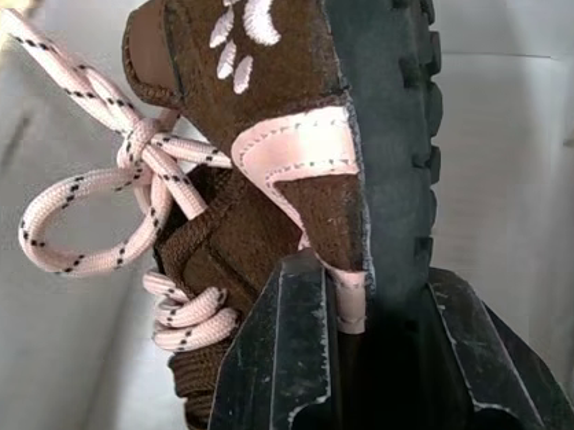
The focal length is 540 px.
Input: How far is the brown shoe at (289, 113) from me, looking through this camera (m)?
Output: 0.084
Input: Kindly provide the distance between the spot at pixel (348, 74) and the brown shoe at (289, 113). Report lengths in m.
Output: 0.011
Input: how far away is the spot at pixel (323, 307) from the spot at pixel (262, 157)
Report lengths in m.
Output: 0.029
